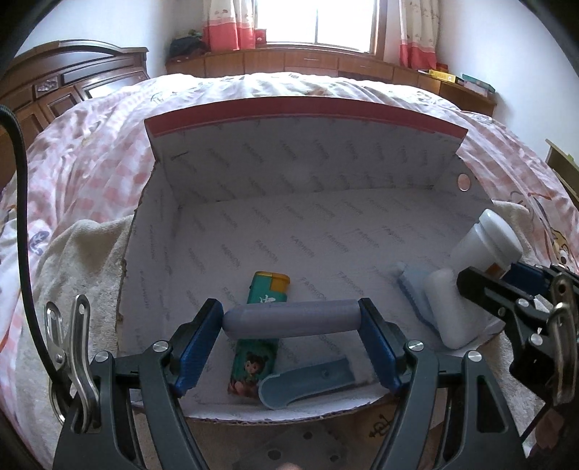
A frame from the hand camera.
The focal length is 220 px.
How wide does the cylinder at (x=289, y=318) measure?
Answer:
roughly 0.7 in
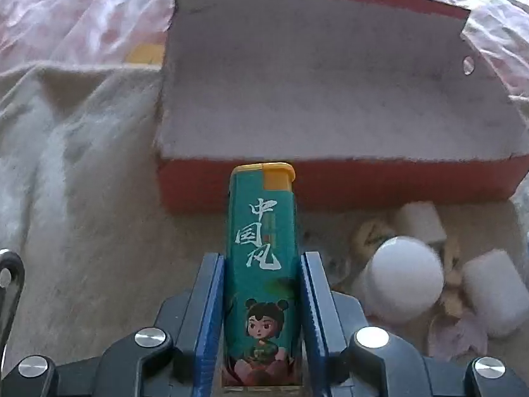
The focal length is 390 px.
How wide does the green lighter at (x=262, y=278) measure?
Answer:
roughly 0.9 in
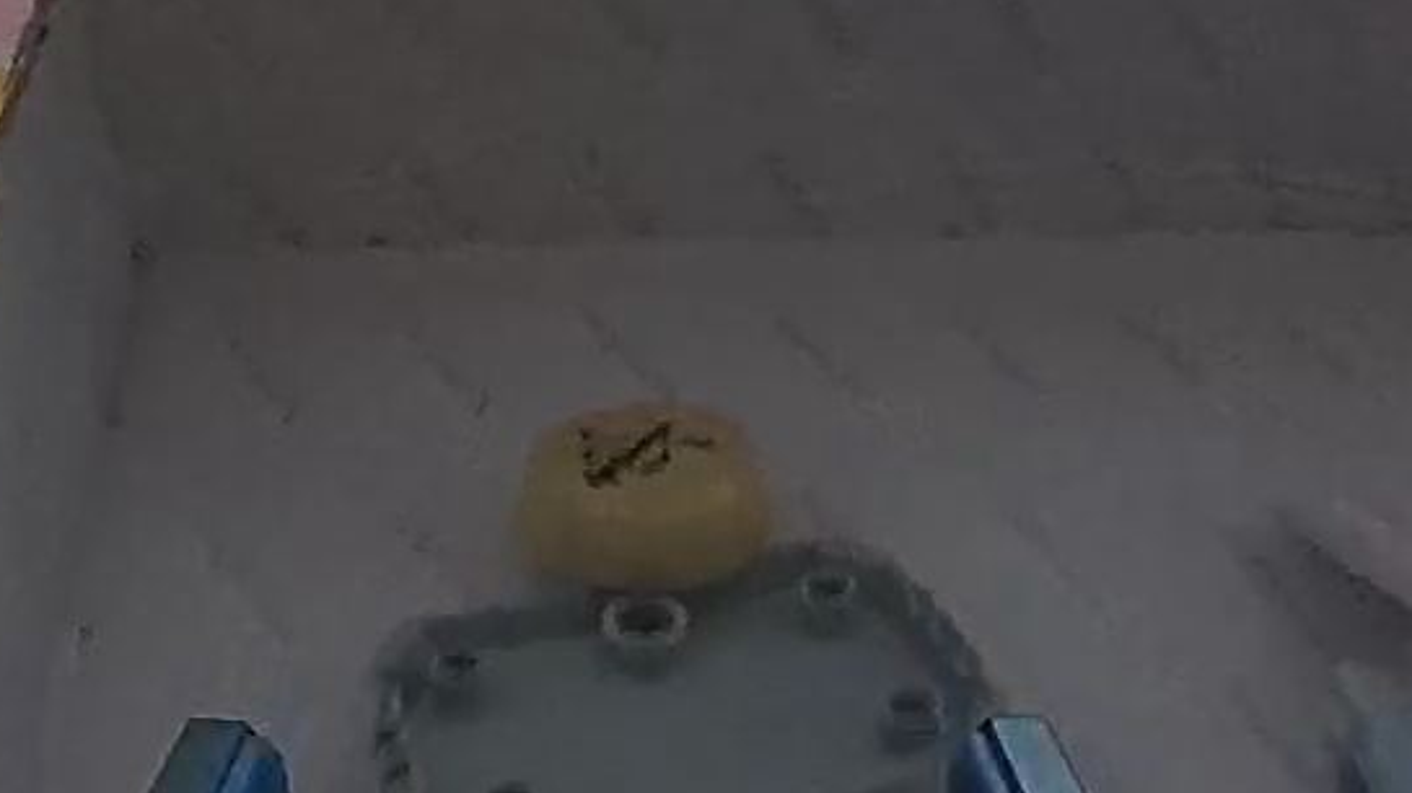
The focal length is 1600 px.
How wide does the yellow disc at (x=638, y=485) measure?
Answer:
roughly 1.2 in
